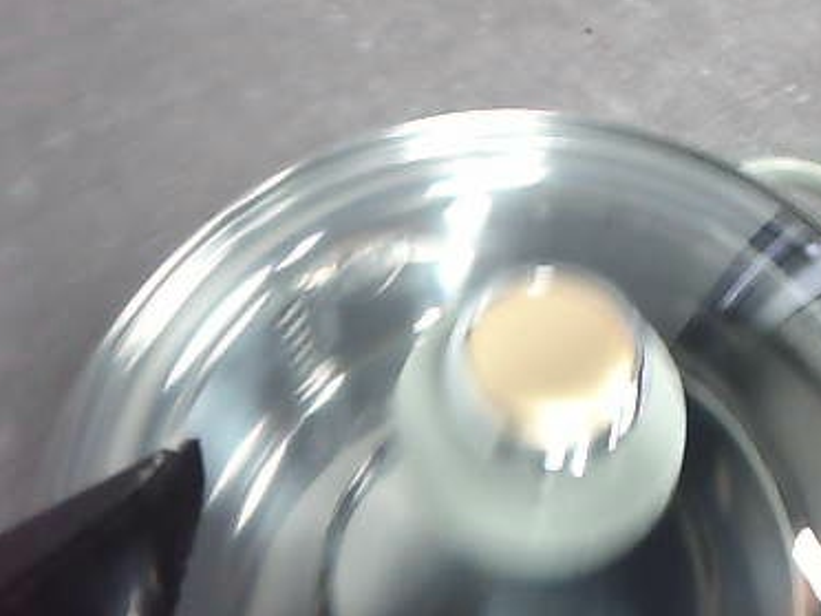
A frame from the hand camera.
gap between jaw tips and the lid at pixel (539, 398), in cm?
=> about 8.6 cm
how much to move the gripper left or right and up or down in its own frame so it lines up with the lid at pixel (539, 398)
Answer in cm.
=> left: 0.1 cm, then down: 3.2 cm
